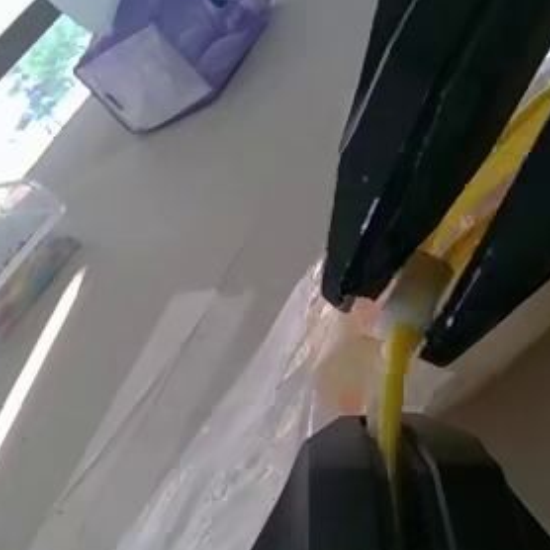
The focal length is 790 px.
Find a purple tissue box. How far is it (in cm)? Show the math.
Position in the image: (190, 18)
Edges: (118, 8), (232, 74)
Apparent span = sqrt((232 - 118)^2 + (74 - 8)^2) = 132 px
Actual span ≈ 8.2 cm
Distance = focal length * actual span / apparent span = 790 * 8.2 / 132 = 49.1 cm
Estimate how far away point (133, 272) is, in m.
0.411
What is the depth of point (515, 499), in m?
0.077
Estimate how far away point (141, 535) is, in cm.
25.9
